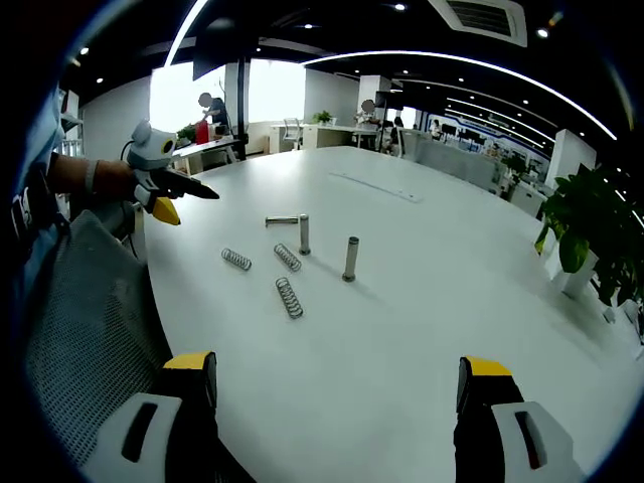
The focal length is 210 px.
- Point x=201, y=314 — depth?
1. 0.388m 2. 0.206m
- 2
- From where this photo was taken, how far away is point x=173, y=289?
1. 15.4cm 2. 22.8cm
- 2
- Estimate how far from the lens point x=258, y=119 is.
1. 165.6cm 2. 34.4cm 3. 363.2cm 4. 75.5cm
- 3
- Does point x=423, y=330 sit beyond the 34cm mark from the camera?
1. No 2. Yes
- 1
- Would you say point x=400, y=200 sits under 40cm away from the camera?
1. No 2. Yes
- 1
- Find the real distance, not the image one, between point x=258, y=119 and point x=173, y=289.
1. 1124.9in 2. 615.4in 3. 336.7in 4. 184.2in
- 4
